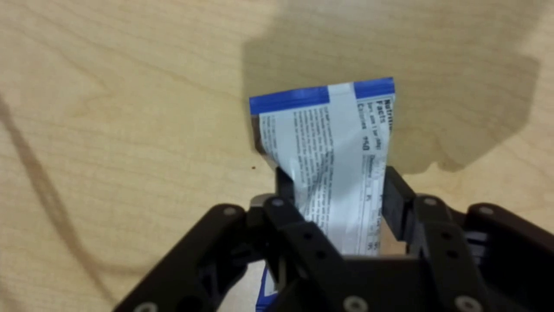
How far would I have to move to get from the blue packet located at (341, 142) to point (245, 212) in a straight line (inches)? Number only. 2.3
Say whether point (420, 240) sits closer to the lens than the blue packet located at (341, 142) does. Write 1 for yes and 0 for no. 1
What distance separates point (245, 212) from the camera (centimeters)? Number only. 12.0
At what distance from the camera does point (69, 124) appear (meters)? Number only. 0.188
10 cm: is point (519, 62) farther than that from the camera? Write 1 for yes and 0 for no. 1
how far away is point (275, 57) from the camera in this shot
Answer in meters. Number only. 0.167
